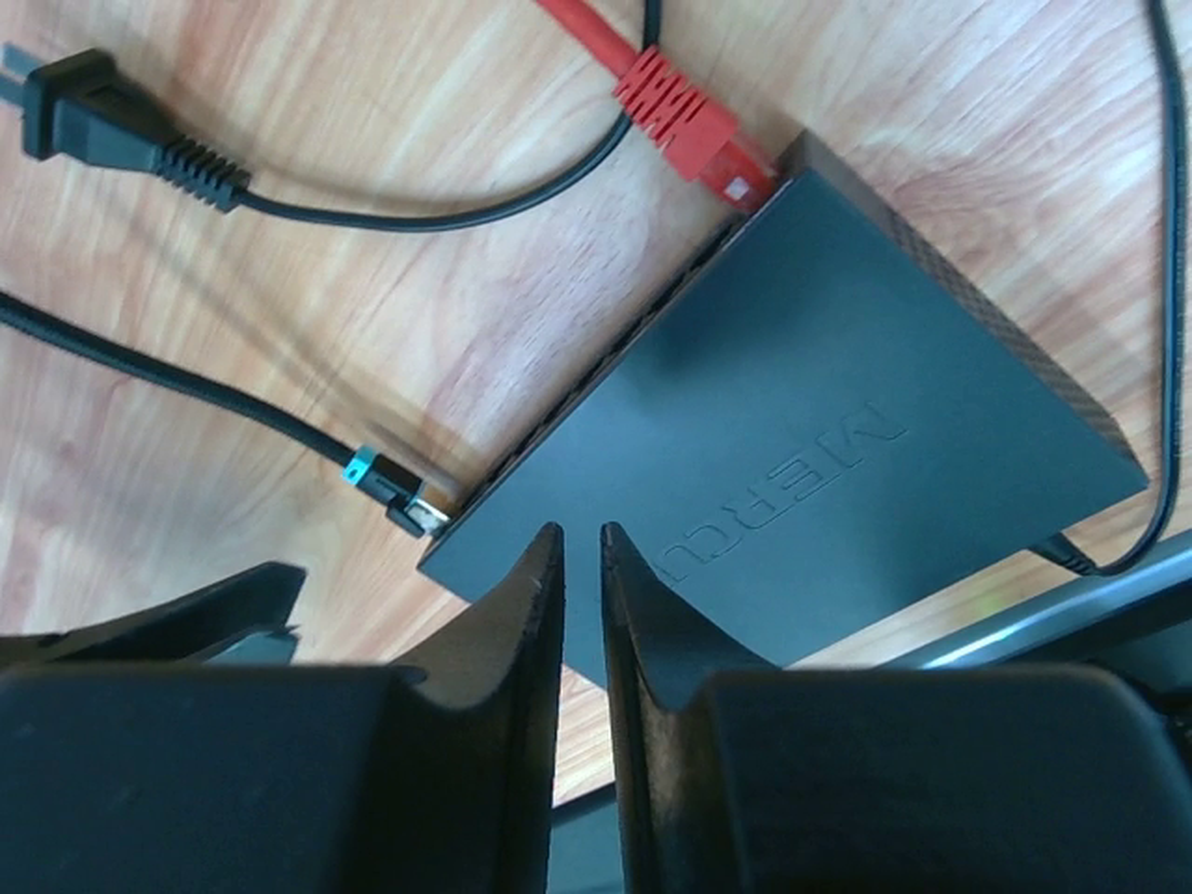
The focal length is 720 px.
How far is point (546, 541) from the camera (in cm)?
13.3
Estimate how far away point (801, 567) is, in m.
0.181
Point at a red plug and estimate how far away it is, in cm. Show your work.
Position in the image: (697, 135)
Endpoints: (633, 118), (679, 72)
Apparent size = √((679 - 633)² + (118 - 72)²) = 65 px
True size ≈ 1.1 cm
Distance from the camera = focal length × true size / apparent size = 720 × 1.1 / 65 = 12.2 cm
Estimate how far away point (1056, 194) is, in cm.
13.9
